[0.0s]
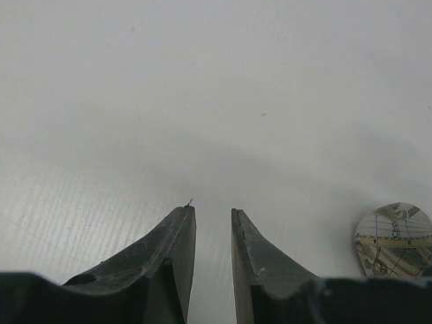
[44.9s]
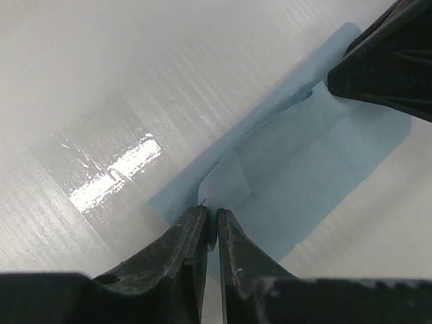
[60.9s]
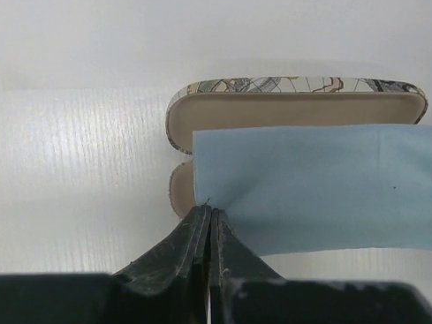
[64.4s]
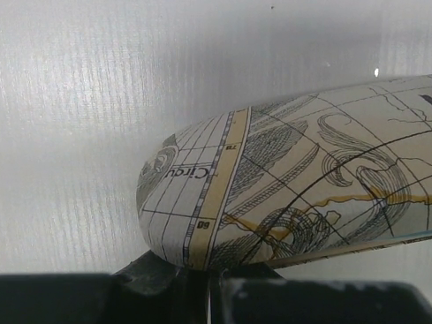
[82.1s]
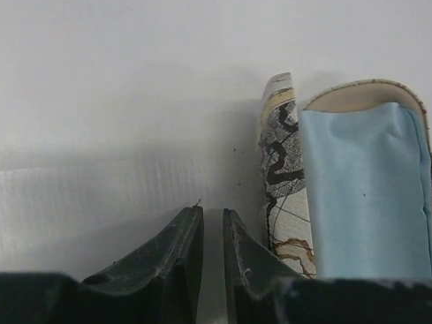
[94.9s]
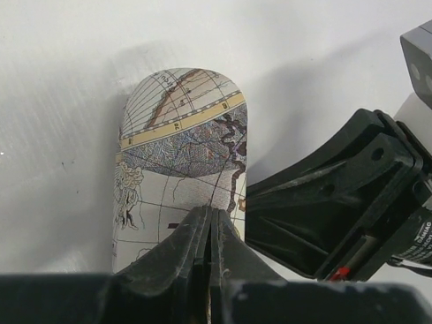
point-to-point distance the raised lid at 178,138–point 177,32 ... 9.9 cm
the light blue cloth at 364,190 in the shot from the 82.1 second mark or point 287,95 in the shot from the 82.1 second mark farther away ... the light blue cloth at 364,190 in the shot from the 82.1 second mark
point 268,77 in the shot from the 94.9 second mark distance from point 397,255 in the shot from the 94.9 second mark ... 15.8 cm
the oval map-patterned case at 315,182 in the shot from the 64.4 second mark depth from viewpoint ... 8.2 cm
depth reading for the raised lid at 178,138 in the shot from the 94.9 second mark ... 15.6 cm
